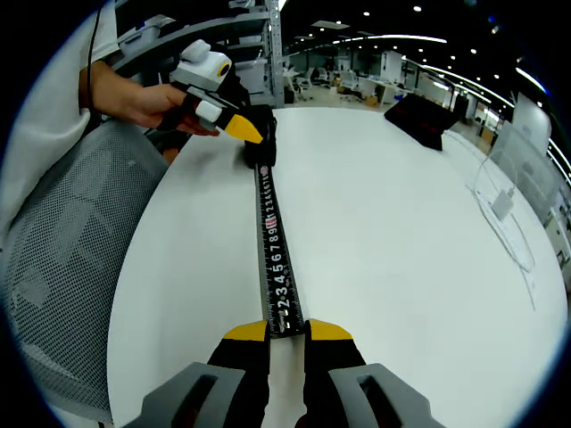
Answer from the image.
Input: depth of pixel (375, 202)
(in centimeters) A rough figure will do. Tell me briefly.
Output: Pixel (375, 202) lies at roughly 21 centimeters from the camera.
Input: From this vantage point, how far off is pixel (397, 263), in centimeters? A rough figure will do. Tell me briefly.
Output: Relative to the camera, pixel (397, 263) sits at a depth of 15 centimeters.
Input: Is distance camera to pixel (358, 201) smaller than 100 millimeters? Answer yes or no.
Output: no
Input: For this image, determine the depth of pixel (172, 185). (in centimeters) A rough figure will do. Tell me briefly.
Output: From the viewpoint of this photo, pixel (172, 185) is 25 centimeters away.
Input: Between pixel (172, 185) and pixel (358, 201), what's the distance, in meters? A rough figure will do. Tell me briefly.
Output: The actual distance between pixel (172, 185) and pixel (358, 201) is close to 0.27 meters.
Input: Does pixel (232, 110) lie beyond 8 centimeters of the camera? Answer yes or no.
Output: yes
